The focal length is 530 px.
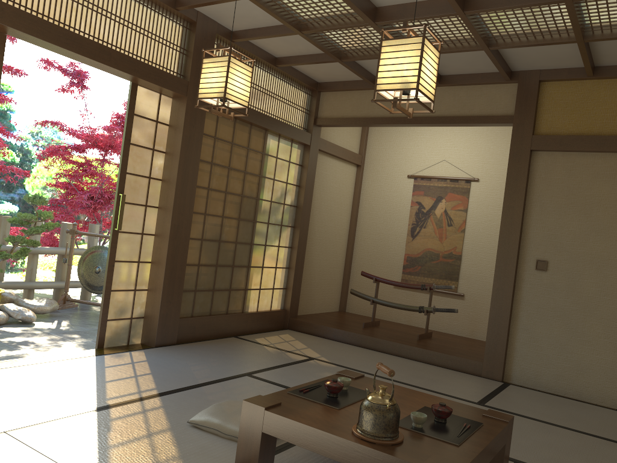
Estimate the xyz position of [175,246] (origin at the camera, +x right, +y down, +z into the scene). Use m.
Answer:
(-1.19, 0.13, 4.78)

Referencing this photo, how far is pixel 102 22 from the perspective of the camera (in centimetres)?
406

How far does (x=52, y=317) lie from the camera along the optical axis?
5.89m

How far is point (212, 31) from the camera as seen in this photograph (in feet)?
16.1

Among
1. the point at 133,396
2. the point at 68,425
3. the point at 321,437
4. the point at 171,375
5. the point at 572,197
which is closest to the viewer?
the point at 321,437

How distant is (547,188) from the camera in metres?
5.05

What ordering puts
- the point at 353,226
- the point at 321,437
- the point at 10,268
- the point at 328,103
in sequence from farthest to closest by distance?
the point at 10,268 → the point at 353,226 → the point at 328,103 → the point at 321,437

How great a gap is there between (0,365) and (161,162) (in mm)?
2075

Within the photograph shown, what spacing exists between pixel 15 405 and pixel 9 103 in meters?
8.19

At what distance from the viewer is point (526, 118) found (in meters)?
5.12

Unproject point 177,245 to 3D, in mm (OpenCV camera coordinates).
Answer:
(-1178, 127, 4805)

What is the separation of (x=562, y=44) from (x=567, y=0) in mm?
1007

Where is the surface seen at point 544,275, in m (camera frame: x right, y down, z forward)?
(2.21, 0.41, 5.00)

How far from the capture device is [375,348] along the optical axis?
581cm

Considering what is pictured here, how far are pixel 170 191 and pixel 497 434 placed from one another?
3.35 meters

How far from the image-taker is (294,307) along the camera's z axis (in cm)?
651

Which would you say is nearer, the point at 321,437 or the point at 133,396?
the point at 321,437

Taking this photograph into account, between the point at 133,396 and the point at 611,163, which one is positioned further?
the point at 611,163

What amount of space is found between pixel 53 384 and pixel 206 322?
6.57 feet

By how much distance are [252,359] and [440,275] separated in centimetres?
317

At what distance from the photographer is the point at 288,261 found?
6.46 meters

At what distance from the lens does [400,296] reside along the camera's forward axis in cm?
720

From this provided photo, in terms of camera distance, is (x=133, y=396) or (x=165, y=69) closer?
(x=133, y=396)
